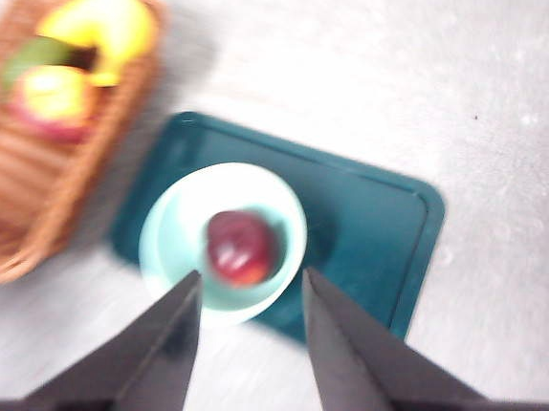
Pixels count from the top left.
Input: Toward which side of the picture must the tray at (373, 217) be pushed to come into line with the gripper?
[A] left
[B] right
Output: A
Input: Toward which side of the frame must the basket at (14, 186) be moved to get to the plum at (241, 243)? Select left or right.
[A] left
[B] right
Output: B
Input: which way do i move the gripper sideways to line up with the bowl at (173, 236)?
[A] left
[B] right
Output: A
